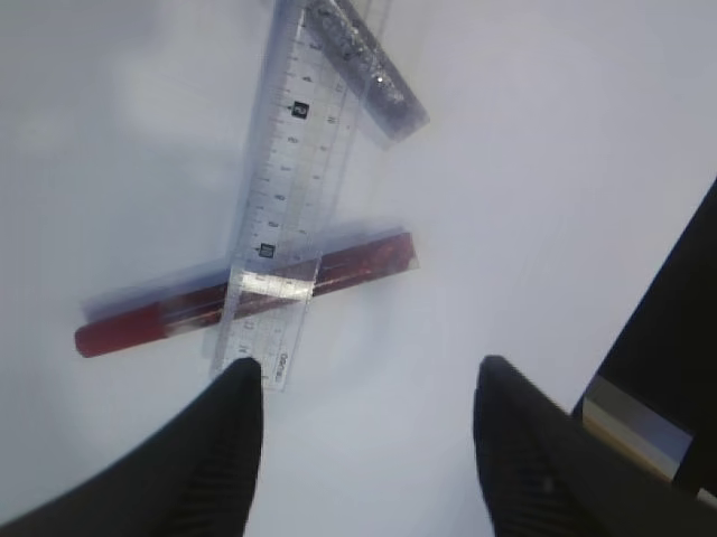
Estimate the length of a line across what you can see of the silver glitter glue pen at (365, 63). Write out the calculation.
True span ≈ 1.5 cm
Endpoints: (344, 79), (383, 52)
Span in pixels = √((383 − 344)² + (79 − 52)²) = 47 px
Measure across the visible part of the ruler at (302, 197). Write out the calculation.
True span ≈ 3.3 cm
Endpoints: (246, 185), (335, 204)
Span in pixels = √((335 − 246)² + (204 − 185)²) = 91 px
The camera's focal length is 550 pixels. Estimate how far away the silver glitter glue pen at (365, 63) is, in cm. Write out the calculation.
Depth = focal length × true span / span in pixels = 550 × 1.5 / 47 = 17.6 cm
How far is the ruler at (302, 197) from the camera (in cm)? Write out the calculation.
Depth = focal length × true span / span in pixels = 550 × 3.3 / 91 = 19.9 cm
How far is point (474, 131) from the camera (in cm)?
19.9
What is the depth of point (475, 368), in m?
0.233
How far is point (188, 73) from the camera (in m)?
0.187
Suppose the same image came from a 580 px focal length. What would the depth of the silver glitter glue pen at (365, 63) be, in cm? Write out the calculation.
Depth = focal length × true span / span in pixels = 580 × 1.5 / 47 = 18.5 cm
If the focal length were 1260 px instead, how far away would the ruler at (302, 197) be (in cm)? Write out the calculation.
Depth = focal length × true span / span in pixels = 1260 × 3.3 / 91 = 45.7 cm
